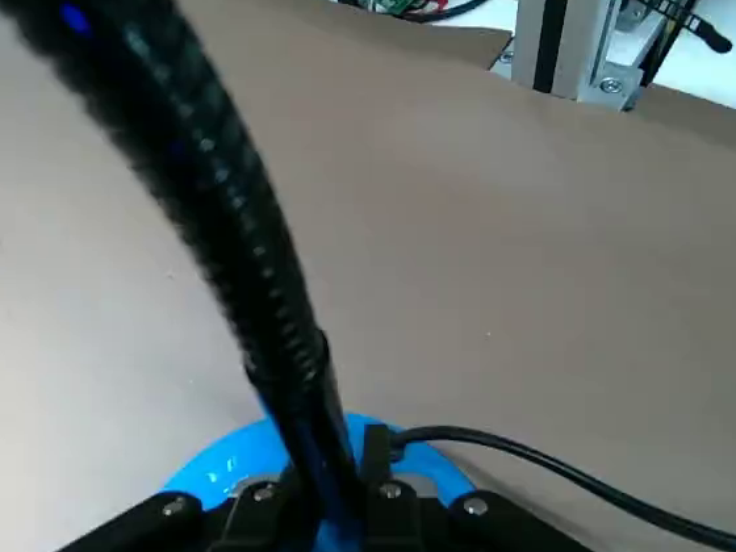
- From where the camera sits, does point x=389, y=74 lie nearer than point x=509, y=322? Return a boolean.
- false
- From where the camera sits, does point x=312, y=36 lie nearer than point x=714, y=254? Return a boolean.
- false
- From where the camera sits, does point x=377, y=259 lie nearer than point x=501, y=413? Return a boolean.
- false
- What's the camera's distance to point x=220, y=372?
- around 22.0 centimeters
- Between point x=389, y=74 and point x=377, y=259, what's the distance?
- around 13.5 centimeters
